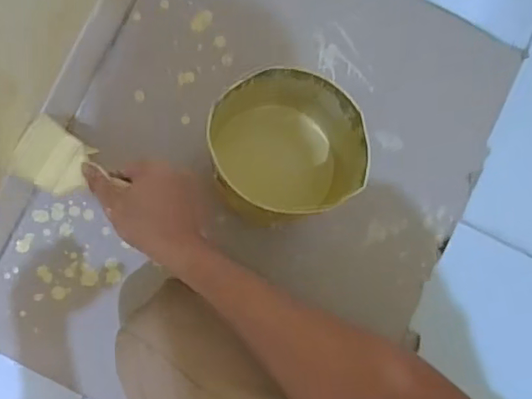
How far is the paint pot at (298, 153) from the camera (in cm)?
61.2
